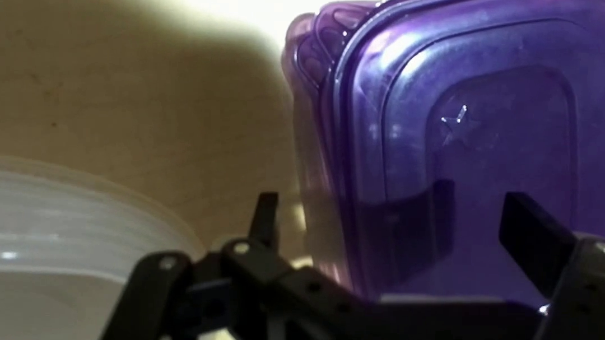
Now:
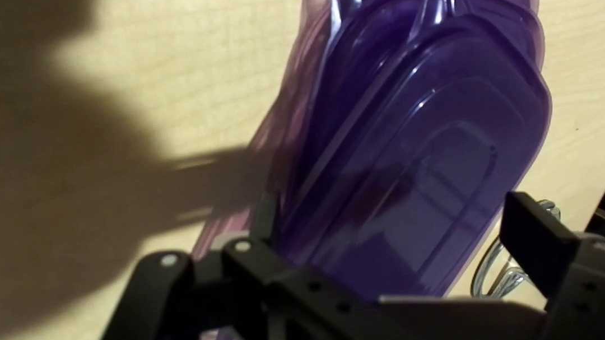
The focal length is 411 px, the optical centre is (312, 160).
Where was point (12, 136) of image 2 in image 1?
[200, 212]
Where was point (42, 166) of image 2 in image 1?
[215, 234]
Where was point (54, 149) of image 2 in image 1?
[223, 222]
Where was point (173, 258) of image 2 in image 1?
on the gripper
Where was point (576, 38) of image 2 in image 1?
out of view
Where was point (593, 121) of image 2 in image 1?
out of view
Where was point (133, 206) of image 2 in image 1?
hidden
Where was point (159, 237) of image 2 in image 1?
hidden
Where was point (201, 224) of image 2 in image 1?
hidden
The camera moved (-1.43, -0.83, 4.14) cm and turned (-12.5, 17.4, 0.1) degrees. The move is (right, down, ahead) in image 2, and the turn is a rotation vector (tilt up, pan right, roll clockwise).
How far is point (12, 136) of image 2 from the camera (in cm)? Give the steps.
In image 1: (200, 212)
Lens distortion: small
With the camera's turn undone = (200, 212) rotated by (12.5, -17.4, -0.1) degrees = (49, 123)
Shift in x = 49 - 12 = 37 px
Pixels from centre = 49 - 312 = -263 px
Depth = (focal length · move right - pixels from centre · move ahead) / shift = (411 · (-1.43) - (-263) · 4.14) / 37 = (-587.73 - (-1088.82)) / 37 = 501.09 / 37 = 13.5 cm
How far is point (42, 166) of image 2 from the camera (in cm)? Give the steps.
In image 1: (215, 234)
Lens distortion: small
With the camera's turn undone = (215, 234) rotated by (12.5, -17.4, -0.1) degrees = (71, 147)
Shift in x = 71 - 42 = 29 px
Pixels from centre = 71 - 312 = -241 px
Depth = (focal length · move right - pixels from centre · move ahead) / shift = (411 · (-1.43) - (-241) · 4.14) / 29 = (-587.73 - (-997.74)) / 29 = 410.01 / 29 = 14.1 cm
